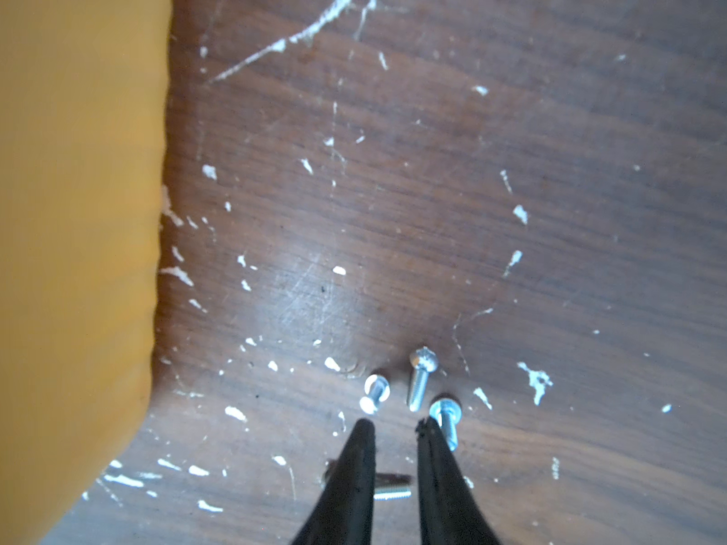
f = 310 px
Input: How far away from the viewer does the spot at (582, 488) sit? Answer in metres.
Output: ~0.119 m
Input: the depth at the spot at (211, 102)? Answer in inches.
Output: ~3.7 in
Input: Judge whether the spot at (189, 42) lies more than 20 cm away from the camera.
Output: Nope
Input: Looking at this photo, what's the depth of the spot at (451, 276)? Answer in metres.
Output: ~0.099 m
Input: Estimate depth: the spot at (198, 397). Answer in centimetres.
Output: ~12.9 cm
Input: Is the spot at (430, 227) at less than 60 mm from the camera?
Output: Nope
